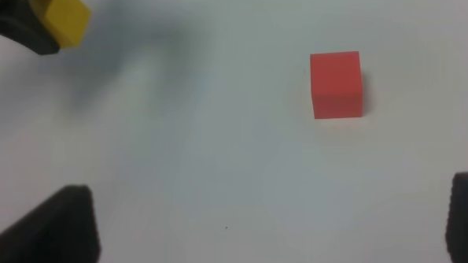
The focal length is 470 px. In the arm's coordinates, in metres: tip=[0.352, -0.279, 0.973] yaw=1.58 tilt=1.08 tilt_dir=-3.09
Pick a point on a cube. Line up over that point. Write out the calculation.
Cube: at (63, 16)
Spot straight below the gripper: below the picture
Error right in the picture ≈ -0.141 m
Error up in the picture ≈ 0.194 m
Picture right, in the arm's axes = (cos(yaw), sin(yaw)) = (cos(1.58), sin(1.58)) = (-0.009, 1.000)
Picture up, in the arm's axes = (-sin(yaw), cos(yaw)) = (-1.000, -0.009)
Move = error right · picture right + error up · picture up = -0.141 · (-0.009, 1.000) + 0.194 · (-1.000, -0.009) = (-0.193, -0.143) m
Target = tip + move = (0.352, -0.279) + (-0.193, -0.143) = (0.159, -0.422) m
Distance to move = √((-0.193)² + (-0.143)²) = 0.240 m
Already lined up (within 0.02 m)? 0.240 ≥ 0.02, so no
